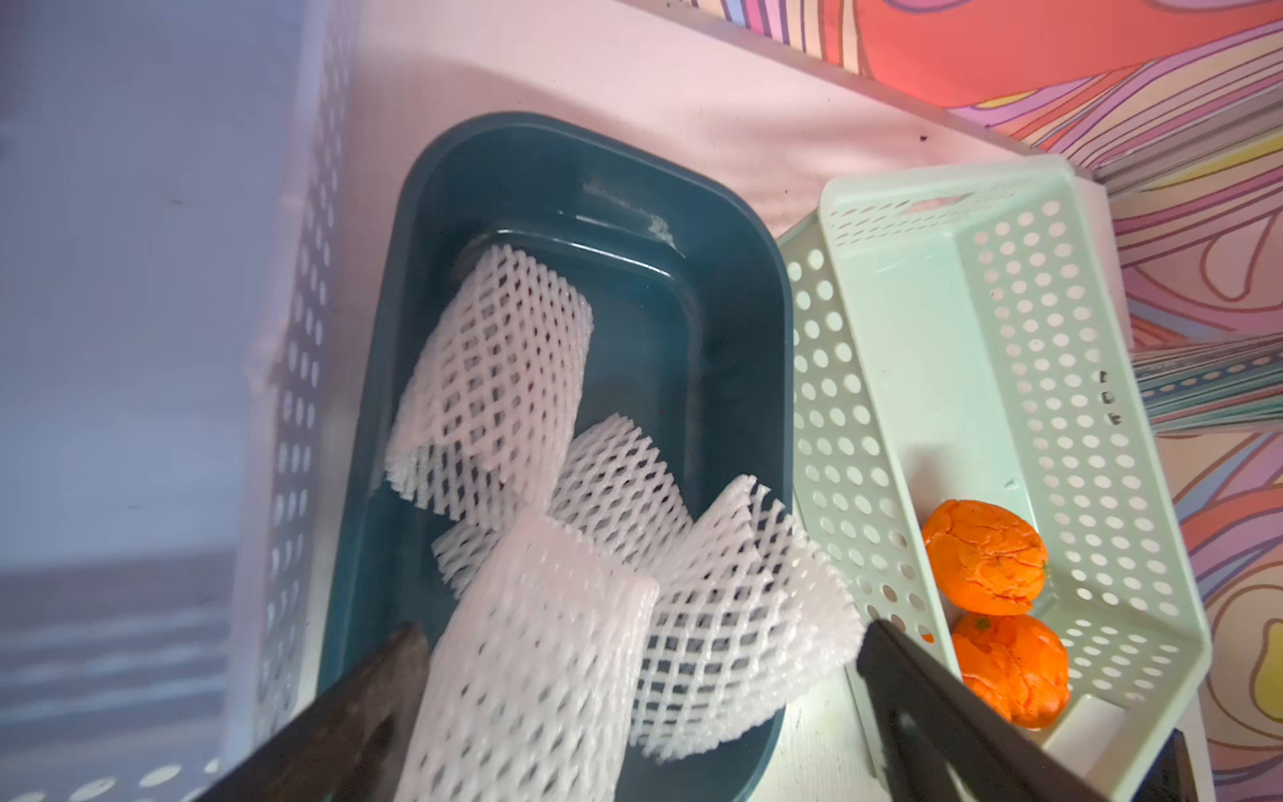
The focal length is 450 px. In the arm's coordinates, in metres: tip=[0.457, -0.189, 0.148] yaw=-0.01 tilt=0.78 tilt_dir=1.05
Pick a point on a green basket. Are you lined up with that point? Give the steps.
Green basket: at (902, 388)
Spot straight below the gripper: (590, 608)
Offset right in the picture ≈ 0.265 m
Offset up in the picture ≈ 0.098 m
Picture right, in the arm's axes = (cos(yaw), sin(yaw)) = (cos(-0.01), sin(-0.01)) = (1.000, -0.010)
Picture up, in the arm's axes = (-sin(yaw), cos(yaw)) = (0.010, 1.000)
Move = offset right × picture right + offset up × picture up = 0.265 × (1.000, -0.010) + 0.098 × (0.010, 1.000) = (0.266, 0.095) m
Goal = tip + move = (0.457, -0.189) + (0.266, 0.095) = (0.723, -0.094) m
Length of the move = √(0.266² + 0.095²) = 0.282 m
Lined up (within 0.02 m)? 0.282 ≥ 0.02, so no
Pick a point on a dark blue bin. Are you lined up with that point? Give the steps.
Dark blue bin: at (736, 361)
Spot straight below the gripper: (590, 608)
Offset right in the picture ≈ 0.095 m
Offset up in the picture ≈ 0.091 m
Picture right, in the arm's axes = (cos(yaw), sin(yaw)) = (cos(-0.01), sin(-0.01)) = (1.000, -0.010)
Picture up, in the arm's axes = (-sin(yaw), cos(yaw)) = (0.010, 1.000)
Move = offset right × picture right + offset up × picture up = 0.095 × (1.000, -0.010) + 0.091 × (0.010, 1.000) = (0.096, 0.090) m
Goal = tip + move = (0.457, -0.189) + (0.096, 0.090) = (0.553, -0.099) m
Length of the move = √(0.096² + 0.090²) = 0.132 m
Lined up (within 0.02 m)? 0.132 ≥ 0.02, so no
